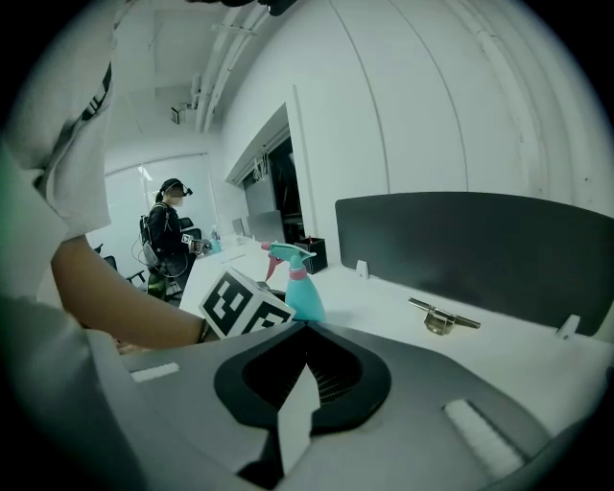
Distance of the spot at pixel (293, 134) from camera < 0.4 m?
Nope.
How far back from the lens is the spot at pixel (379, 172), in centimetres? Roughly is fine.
Approximately 53 cm.
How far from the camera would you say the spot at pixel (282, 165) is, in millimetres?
Approximately 1468 mm.
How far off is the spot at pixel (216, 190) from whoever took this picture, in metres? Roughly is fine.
Approximately 2.18 m.
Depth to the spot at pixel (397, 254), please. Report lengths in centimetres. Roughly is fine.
Approximately 34 cm.
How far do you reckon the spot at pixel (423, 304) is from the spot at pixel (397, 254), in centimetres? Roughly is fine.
Approximately 14 cm.
